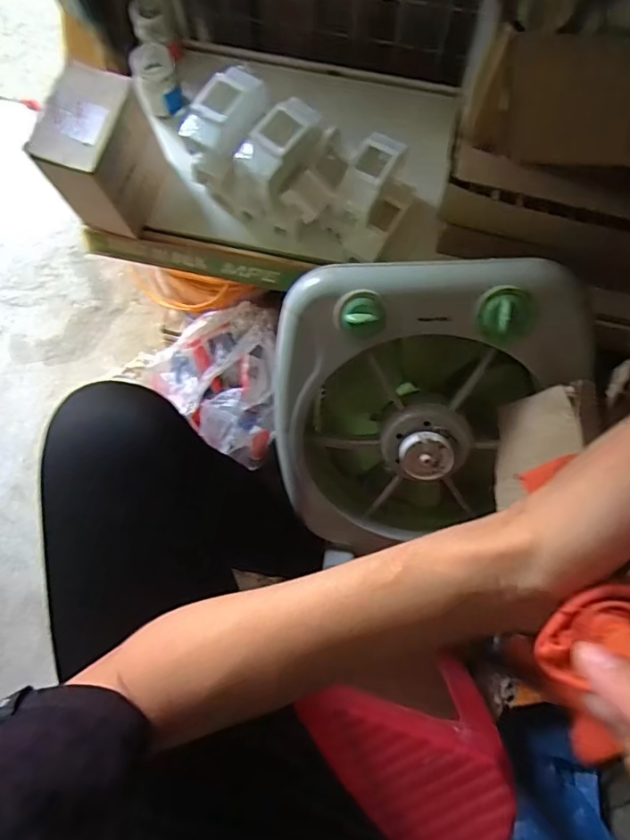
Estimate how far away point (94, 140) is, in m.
0.553
